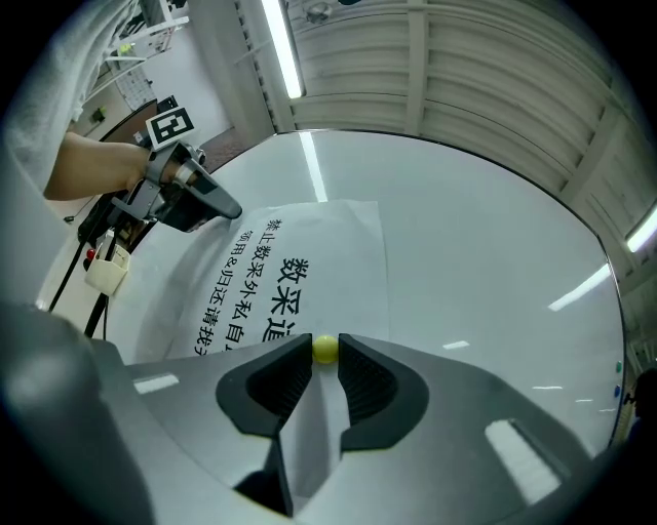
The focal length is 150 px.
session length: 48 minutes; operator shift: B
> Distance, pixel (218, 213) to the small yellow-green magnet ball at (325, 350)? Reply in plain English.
I get 0.223 metres.
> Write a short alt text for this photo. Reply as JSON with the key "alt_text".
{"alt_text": "Fisheye view from a gripper facing a whiteboard with a sheet of printed Chinese text, while a person's arm works a second gripper."}
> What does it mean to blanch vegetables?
Boil briefly, then cool in ice water
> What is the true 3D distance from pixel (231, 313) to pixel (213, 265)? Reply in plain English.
Around 0.082 metres.
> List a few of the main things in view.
Whiteboard, printed paper, two grippers, a person's arm, ceiling lights
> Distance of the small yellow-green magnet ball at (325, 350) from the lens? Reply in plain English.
It's about 0.105 metres away.
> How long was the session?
The session lasted 48 minutes.
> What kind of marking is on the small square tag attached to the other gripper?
A black and white square marker pattern
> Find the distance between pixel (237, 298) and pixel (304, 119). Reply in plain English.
~2.863 metres
